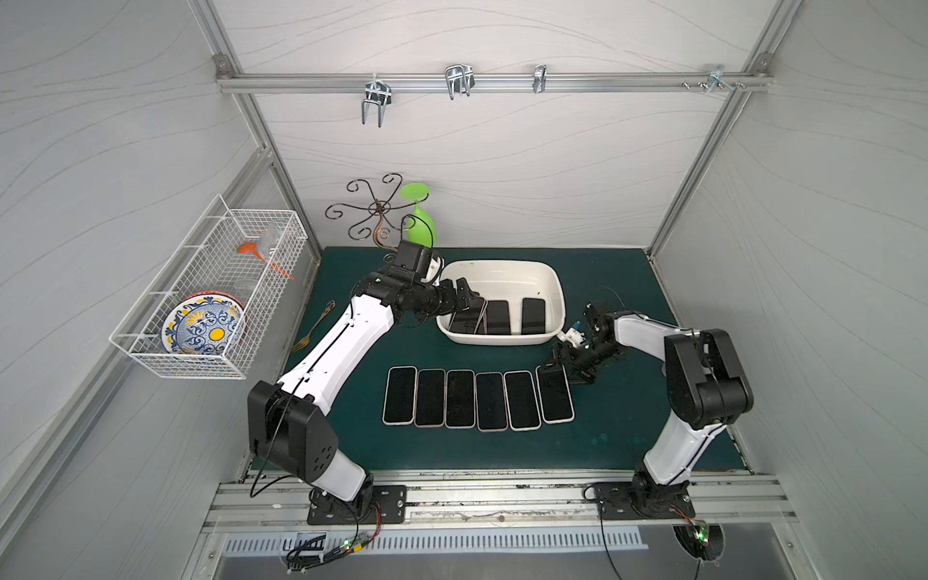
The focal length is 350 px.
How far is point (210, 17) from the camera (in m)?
0.727
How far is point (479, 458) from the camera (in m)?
0.834
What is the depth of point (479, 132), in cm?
94.8
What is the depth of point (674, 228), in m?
1.162
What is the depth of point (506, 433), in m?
0.847
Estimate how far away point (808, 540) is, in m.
0.714
